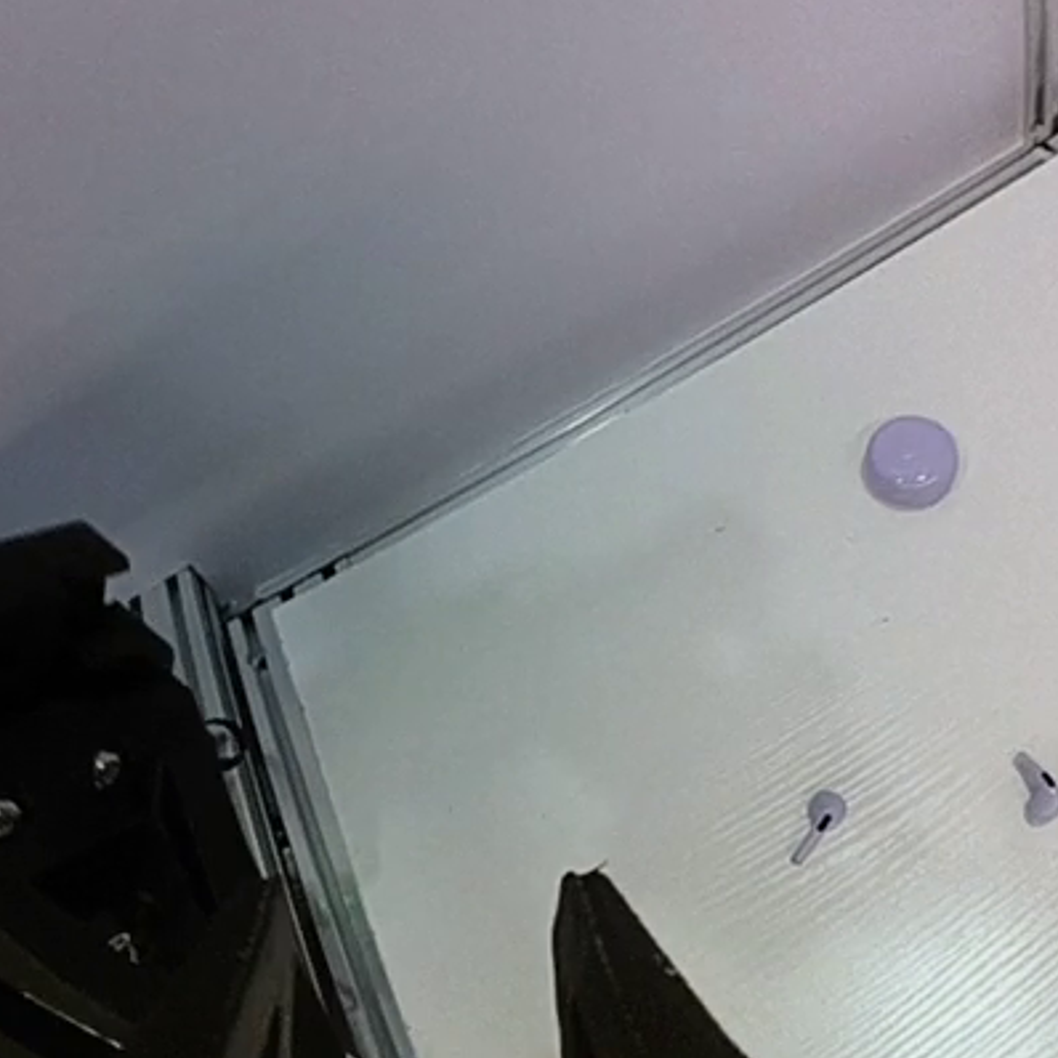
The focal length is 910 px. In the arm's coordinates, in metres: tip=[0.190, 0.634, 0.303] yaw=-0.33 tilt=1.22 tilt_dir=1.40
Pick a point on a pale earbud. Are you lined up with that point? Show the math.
Pale earbud: at (1048, 798)
Going straight down, the gripper lands at: (713, 1052)
Error right in the picture ≈ 0.156 m
Error up in the picture ≈ 0.066 m
Picture right, in the arm's axes = (cos(yaw), sin(yaw)) = (cos(-0.33), sin(-0.33)) = (0.946, -0.324)
Picture up, in the arm's axes = (-sin(yaw), cos(yaw)) = (0.324, 0.946)
Move = error right × picture right + error up × picture up = 0.156 × (0.946, -0.324) + 0.066 × (0.324, 0.946) = (0.169, 0.012) m
New position = tip + move = (0.190, 0.634) + (0.169, 0.012) = (0.359, 0.646) m
Length of the move = √(0.169² + 0.012²) = 0.169 m
Lined up (within 0.02 m)? 0.169 ≥ 0.02, so no
